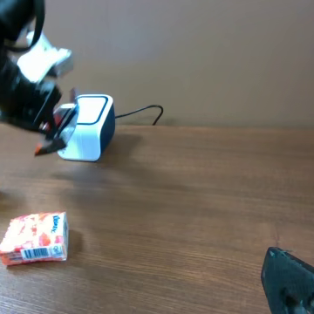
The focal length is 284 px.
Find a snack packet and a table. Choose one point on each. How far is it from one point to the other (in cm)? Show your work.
Snack packet: pixel (34, 237), depth ≈ 31.3 cm
Table: pixel (243, 201), depth ≈ 38.2 cm
Difference in the image plane ≈ 26.1 cm
Depth difference = 38.2 − 31.3 = 6.9 cm
Total distance = √(difference in the image plane² + depth difference²) = √(26.1² + 6.9²) = 27.0 cm
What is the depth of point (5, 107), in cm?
34.7
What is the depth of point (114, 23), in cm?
56.4
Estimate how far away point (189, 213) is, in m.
0.37
